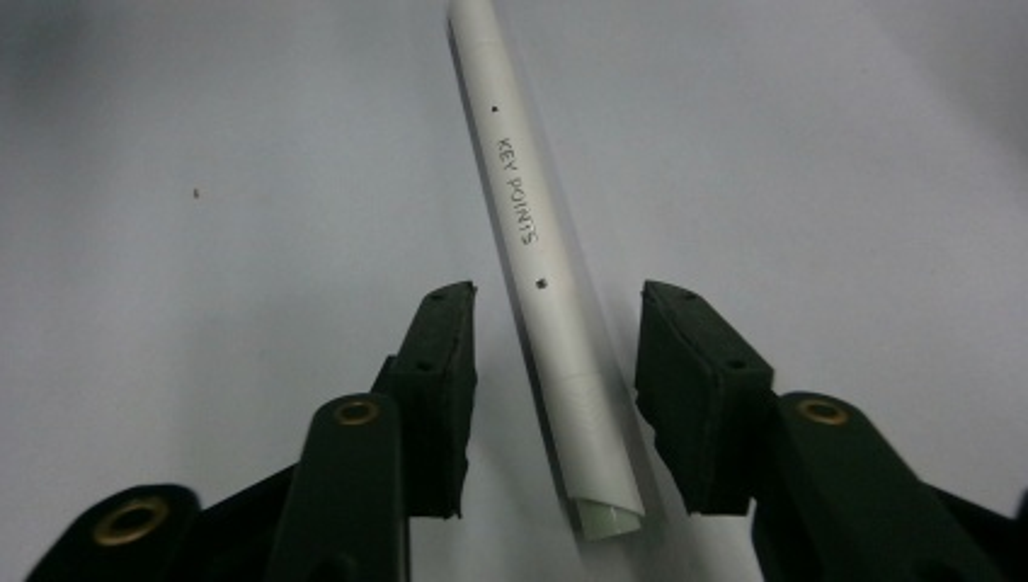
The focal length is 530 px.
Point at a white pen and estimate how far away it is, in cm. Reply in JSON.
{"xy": [597, 474], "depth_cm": 9.4}
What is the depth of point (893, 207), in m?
0.13
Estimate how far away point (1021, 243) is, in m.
0.13
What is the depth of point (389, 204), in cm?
13.1
